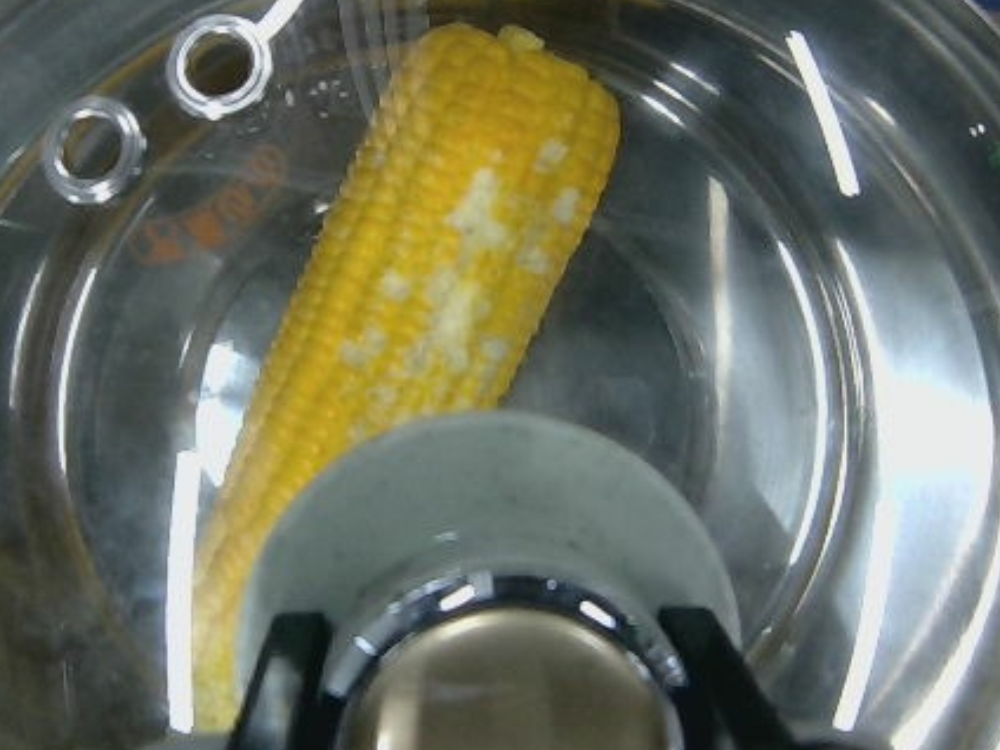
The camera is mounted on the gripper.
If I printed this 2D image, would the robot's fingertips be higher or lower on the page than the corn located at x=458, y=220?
Lower.

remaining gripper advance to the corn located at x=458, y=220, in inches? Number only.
2.4

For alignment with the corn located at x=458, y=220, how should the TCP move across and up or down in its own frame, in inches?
0.1 left, then 2.5 up

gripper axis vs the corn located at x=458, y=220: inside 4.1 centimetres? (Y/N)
N.

